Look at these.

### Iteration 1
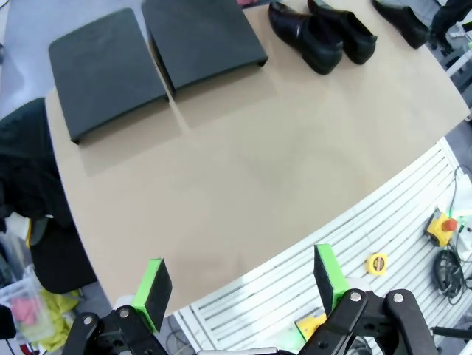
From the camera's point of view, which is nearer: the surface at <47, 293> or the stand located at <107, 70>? Of the surface at <47, 293> and the stand located at <107, 70>, nearest the camera position is the stand located at <107, 70>.
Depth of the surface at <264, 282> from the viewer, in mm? The surface at <264, 282> is at a depth of 615 millimeters.
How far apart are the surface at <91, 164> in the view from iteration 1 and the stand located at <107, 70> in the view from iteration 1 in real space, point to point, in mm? The distance separating the surface at <91, 164> in the view from iteration 1 and the stand located at <107, 70> in the view from iteration 1 is roughly 196 millimeters.

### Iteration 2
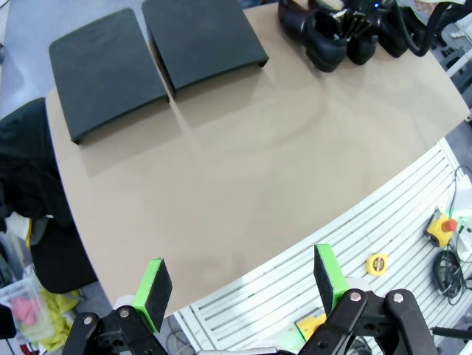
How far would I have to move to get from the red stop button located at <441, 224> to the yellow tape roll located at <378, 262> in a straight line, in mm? The estimated distance from the yellow tape roll located at <378, 262> to the red stop button located at <441, 224> is 250 millimeters.
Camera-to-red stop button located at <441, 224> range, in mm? The red stop button located at <441, 224> lies at roughly 628 millimeters from the camera.
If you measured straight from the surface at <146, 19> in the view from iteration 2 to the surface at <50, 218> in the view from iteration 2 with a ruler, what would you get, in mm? A string stretched from the surface at <146, 19> in the view from iteration 2 to the surface at <50, 218> in the view from iteration 2 would measure 892 millimeters.

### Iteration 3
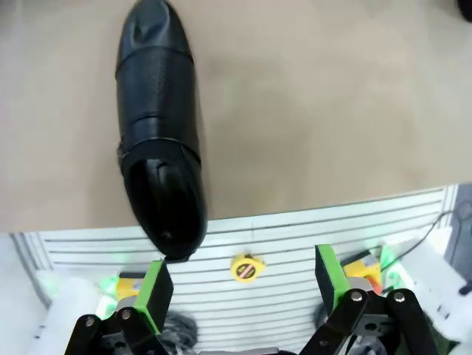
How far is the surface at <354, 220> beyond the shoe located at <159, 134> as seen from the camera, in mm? The depth gap between the shoe located at <159, 134> and the farther surface at <354, 220> is 307 millimeters.
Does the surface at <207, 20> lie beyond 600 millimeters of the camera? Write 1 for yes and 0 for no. 0

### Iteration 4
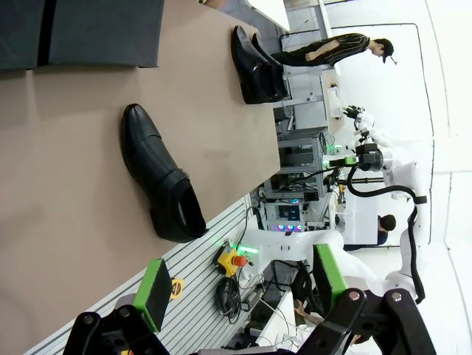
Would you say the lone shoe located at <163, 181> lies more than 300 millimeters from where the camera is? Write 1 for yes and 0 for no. 1
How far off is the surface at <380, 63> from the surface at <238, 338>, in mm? Going straight from the surface at <238, 338> to the surface at <380, 63> covers 3648 millimeters.
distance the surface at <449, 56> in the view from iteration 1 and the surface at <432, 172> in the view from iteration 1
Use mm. The segment joining the surface at <449, 56> in the view from iteration 1 and the surface at <432, 172> in the view from iteration 1 has a length of 2353 millimeters.
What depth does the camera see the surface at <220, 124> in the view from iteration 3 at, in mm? The distance from the camera to the surface at <220, 124> in the view from iteration 3 is 301 millimeters.

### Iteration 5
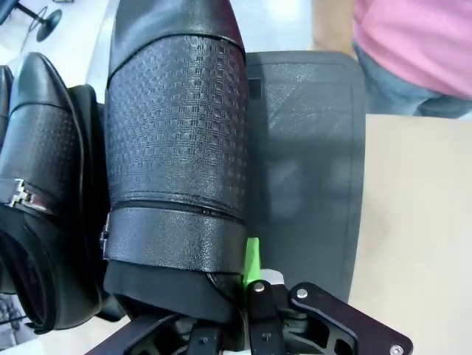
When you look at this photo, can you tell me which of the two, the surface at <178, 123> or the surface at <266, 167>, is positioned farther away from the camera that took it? Of the surface at <178, 123> and the surface at <266, 167>, the one sitting further away is the surface at <266, 167>.
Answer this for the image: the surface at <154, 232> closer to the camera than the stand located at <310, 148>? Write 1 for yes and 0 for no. 1

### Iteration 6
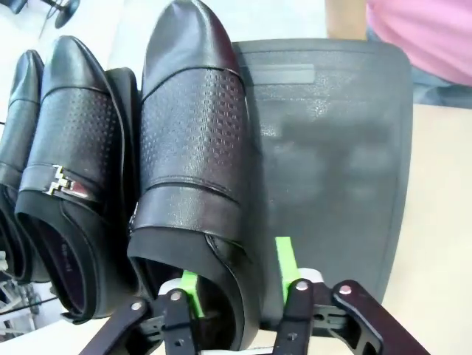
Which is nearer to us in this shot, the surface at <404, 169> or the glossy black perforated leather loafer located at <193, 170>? Comparing the surface at <404, 169> and the glossy black perforated leather loafer located at <193, 170>, the smaller distance from the camera belongs to the glossy black perforated leather loafer located at <193, 170>.
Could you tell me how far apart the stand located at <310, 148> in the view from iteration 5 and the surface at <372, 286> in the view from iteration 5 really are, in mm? Straight-line distance, the stand located at <310, 148> in the view from iteration 5 to the surface at <372, 286> in the view from iteration 5: 186 millimeters.
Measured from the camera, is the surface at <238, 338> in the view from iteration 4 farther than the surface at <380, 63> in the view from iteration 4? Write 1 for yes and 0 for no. 0
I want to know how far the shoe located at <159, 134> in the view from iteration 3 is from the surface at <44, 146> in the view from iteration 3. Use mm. The distance separating the shoe located at <159, 134> in the view from iteration 3 and the surface at <44, 146> in the view from iteration 3 is roughly 204 millimeters.
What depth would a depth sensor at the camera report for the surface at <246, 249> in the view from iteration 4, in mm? The surface at <246, 249> in the view from iteration 4 sits 1016 millimeters from the camera.
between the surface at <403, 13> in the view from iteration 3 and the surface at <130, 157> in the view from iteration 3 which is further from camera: Checking the surface at <403, 13> in the view from iteration 3 against the surface at <130, 157> in the view from iteration 3, the farther from the camera turns out to be the surface at <403, 13> in the view from iteration 3.
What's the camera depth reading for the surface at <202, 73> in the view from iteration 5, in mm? Along the camera's viewing axis, the surface at <202, 73> in the view from iteration 5 is 100 millimeters out.
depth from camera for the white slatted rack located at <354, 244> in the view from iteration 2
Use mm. The camera sees the white slatted rack located at <354, 244> in the view from iteration 2 at a depth of 657 millimeters.
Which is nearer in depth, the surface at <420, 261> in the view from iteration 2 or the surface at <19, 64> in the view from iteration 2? Weighing the surface at <420, 261> in the view from iteration 2 against the surface at <19, 64> in the view from iteration 2 for camera distance, the nearer is the surface at <420, 261> in the view from iteration 2.
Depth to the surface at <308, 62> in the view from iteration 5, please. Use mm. Along the camera's viewing axis, the surface at <308, 62> in the view from iteration 5 is 174 millimeters out.
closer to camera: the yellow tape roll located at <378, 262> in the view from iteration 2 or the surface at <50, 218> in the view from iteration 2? Between the yellow tape roll located at <378, 262> in the view from iteration 2 and the surface at <50, 218> in the view from iteration 2, the one closer to the camera is the yellow tape roll located at <378, 262> in the view from iteration 2.
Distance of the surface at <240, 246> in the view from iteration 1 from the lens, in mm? The surface at <240, 246> in the view from iteration 1 is at a depth of 494 millimeters.
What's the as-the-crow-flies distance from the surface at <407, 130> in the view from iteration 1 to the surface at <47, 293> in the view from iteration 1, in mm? The surface at <407, 130> in the view from iteration 1 and the surface at <47, 293> in the view from iteration 1 are 1700 millimeters apart.
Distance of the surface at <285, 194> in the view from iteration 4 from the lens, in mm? The distance from the camera to the surface at <285, 194> in the view from iteration 4 comes out to 2938 millimeters.
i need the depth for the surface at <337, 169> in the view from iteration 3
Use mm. The z-distance from the camera to the surface at <337, 169> in the view from iteration 3 is 330 millimeters.
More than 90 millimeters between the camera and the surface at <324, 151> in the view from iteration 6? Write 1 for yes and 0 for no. 1
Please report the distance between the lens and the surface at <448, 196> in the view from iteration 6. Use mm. The surface at <448, 196> in the view from iteration 6 sits 236 millimeters from the camera.
